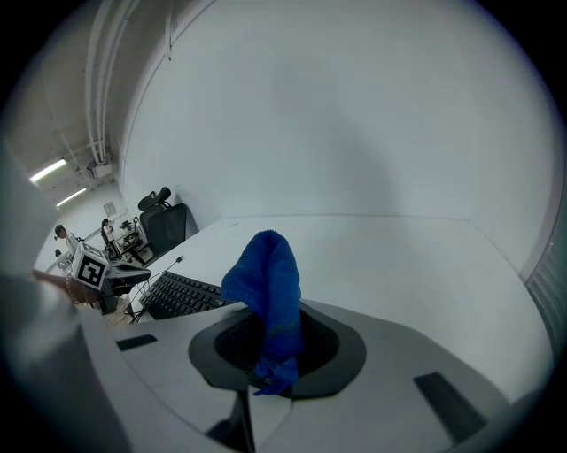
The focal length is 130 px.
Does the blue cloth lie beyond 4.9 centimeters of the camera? yes
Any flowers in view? no
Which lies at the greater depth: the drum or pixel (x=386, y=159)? drum not visible
